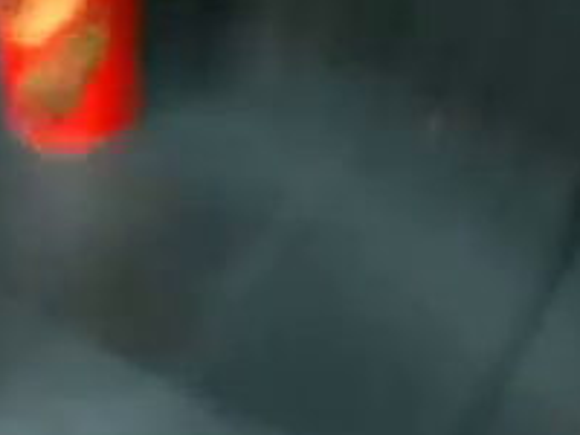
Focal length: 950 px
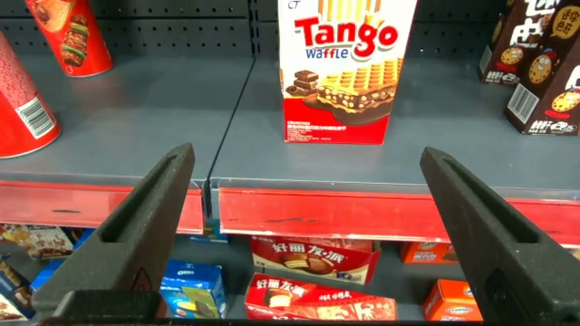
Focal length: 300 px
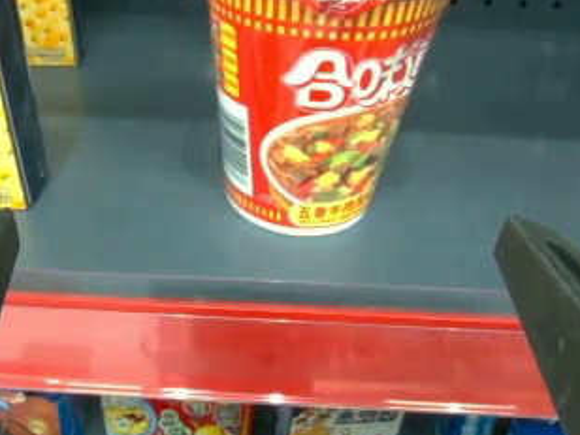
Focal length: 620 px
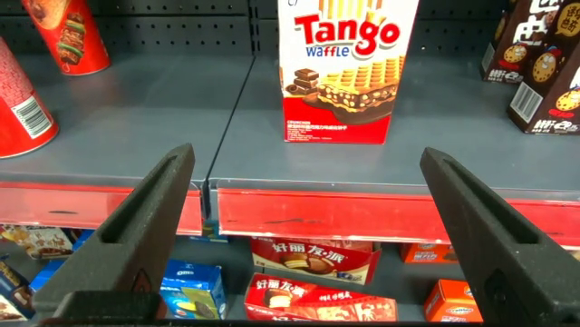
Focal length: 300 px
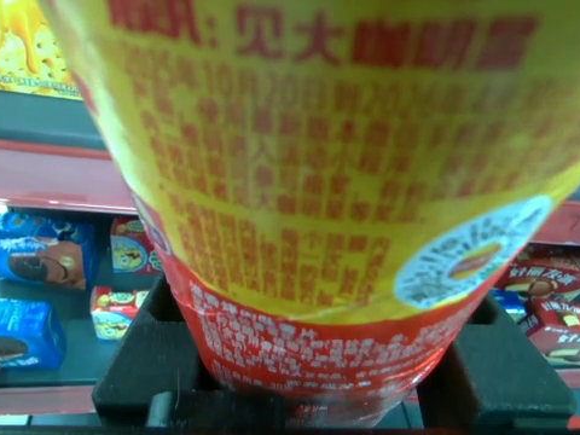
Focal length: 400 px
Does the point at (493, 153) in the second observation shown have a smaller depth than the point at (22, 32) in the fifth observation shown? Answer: no
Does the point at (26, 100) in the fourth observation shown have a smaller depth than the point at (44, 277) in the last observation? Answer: yes
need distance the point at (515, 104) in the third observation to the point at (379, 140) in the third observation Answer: ~159 millimeters
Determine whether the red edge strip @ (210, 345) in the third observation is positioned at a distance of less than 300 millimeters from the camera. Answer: yes
